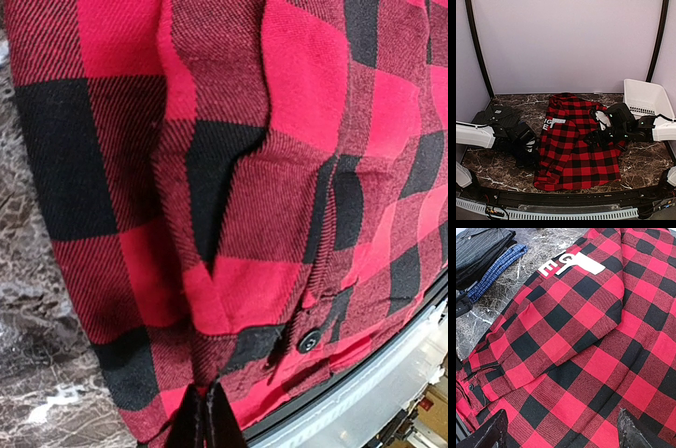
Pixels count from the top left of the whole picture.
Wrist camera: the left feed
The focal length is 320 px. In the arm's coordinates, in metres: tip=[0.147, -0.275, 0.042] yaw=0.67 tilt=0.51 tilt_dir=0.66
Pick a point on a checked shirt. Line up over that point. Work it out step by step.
Checked shirt: pixel (280, 185)
Going straight down, the gripper lands at: (177, 356)
Gap right in the image ~ 0.028 m
Gap up in the image ~ 0.062 m
Image right, in the arm's axes = (cos(yaw), sin(yaw)) = (cos(0.67), sin(0.67)) = (0.784, 0.621)
Image up, in the arm's axes = (-sin(yaw), cos(yaw)) = (-0.621, 0.784)
Move = gap right * image right + gap up * image up = 0.028 * (0.784, 0.621) + 0.062 * (-0.621, 0.784) = (-0.017, 0.066) m
Target = tip + move = (0.147, -0.275) + (-0.017, 0.066) = (0.130, -0.209) m
Distance to move = sqrt((-0.017)**2 + 0.066**2) = 0.068 m
Lined up before moving (within 0.02 m)? 0.068 >= 0.02, so no
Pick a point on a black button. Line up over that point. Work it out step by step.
Black button: pixel (309, 341)
Going straight down, the gripper lands at: (177, 356)
Gap right in the image ~ 0.048 m
Gap up in the image ~ -0.002 m
Image right, in the arm's axes = (cos(yaw), sin(yaw)) = (cos(0.67), sin(0.67)) = (0.784, 0.621)
Image up, in the arm's axes = (-sin(yaw), cos(yaw)) = (-0.621, 0.784)
Move = gap right * image right + gap up * image up = 0.048 * (0.784, 0.621) + (-0.002) * (-0.621, 0.784) = (0.039, 0.028) m
Target = tip + move = (0.147, -0.275) + (0.039, 0.028) = (0.186, -0.247) m
Distance to move = sqrt(0.039**2 + 0.028**2) = 0.048 m
Lined up before moving (within 0.02 m)? 0.048 >= 0.02, so no
